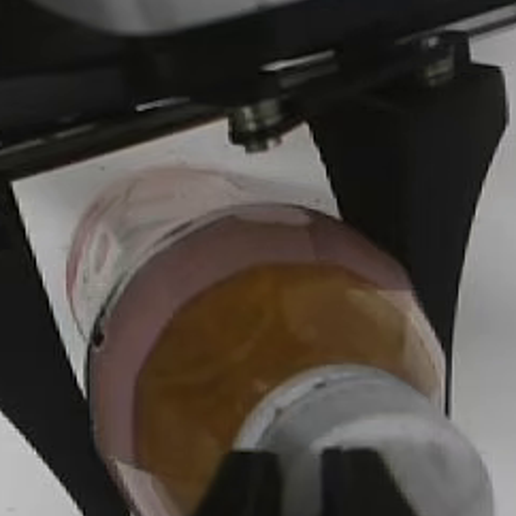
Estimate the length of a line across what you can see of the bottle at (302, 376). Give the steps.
Actual size ≈ 5.4 cm
Opposite edges: (95, 435), (436, 339)
Size in pixels = √((436 − 95)² + (435 − 339)²) = 354 px
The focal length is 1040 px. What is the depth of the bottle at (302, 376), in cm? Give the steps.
Depth = focal length × actual size / size in pixels = 1040 × 5.4 / 354 = 15.9 cm
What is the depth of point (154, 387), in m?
0.148
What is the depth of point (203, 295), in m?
0.150
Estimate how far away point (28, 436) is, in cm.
17.0
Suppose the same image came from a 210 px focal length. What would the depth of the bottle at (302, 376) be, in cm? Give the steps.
Depth = focal length × actual size / size in pixels = 210 × 5.4 / 354 = 3.2 cm
